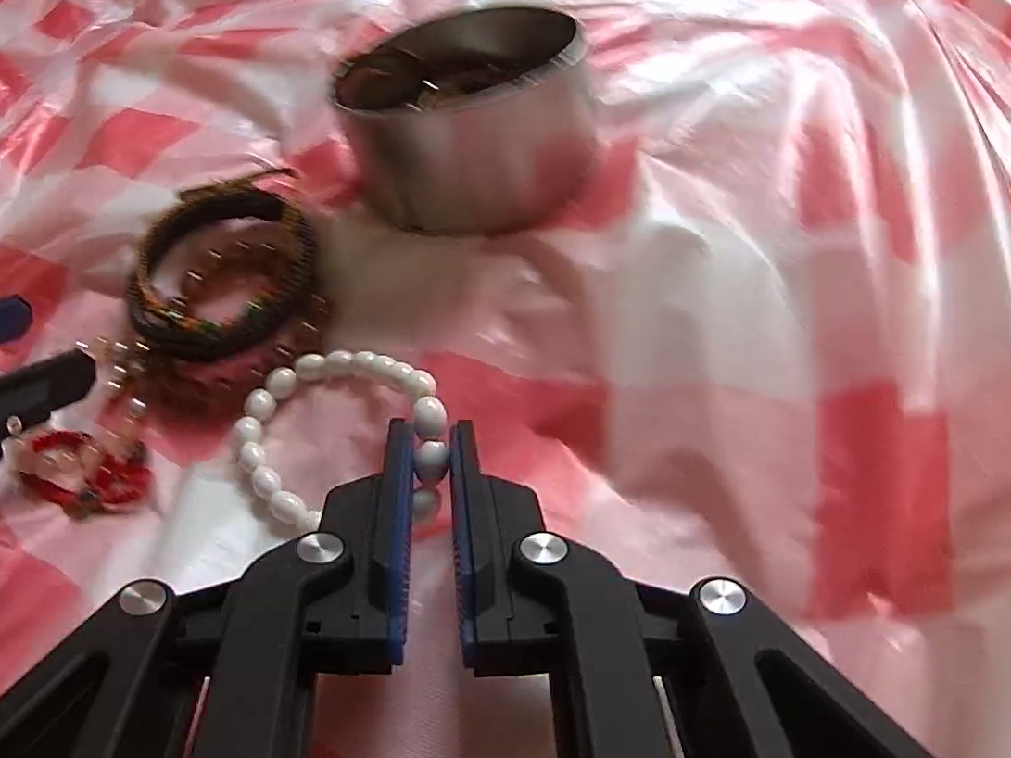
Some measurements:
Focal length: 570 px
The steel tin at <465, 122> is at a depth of 16.6 cm.
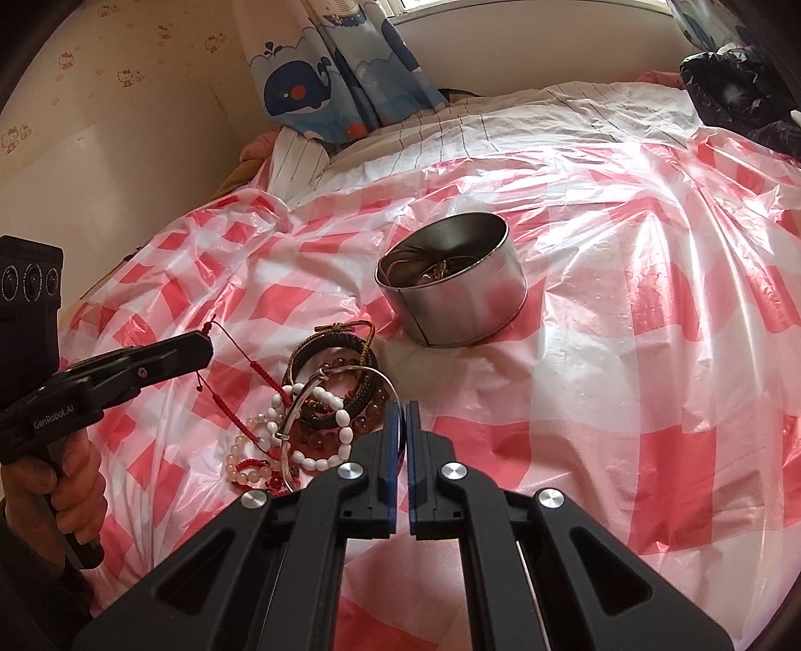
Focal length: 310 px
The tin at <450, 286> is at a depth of 16.8 cm.
